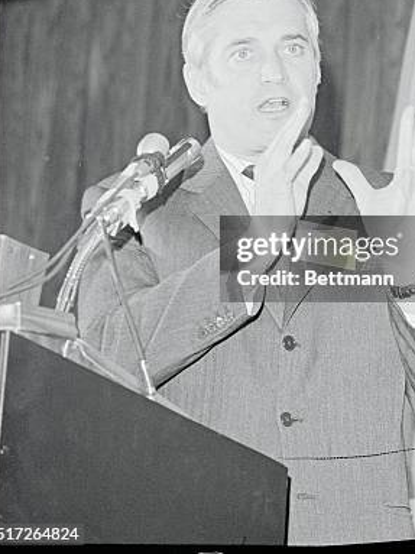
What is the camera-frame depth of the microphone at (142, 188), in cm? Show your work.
Edges: (193, 137), (107, 234)
True span parallel to the image plane ≈ 26.9 cm
Span in the image = sqrt((193 - 107)^2 + (234 - 137)^2) = 130 px
Focal length ≈ 3100 px
Distance = focal length * true span / span in the image = 3100 * 26.9 / 130 = 641.5 cm
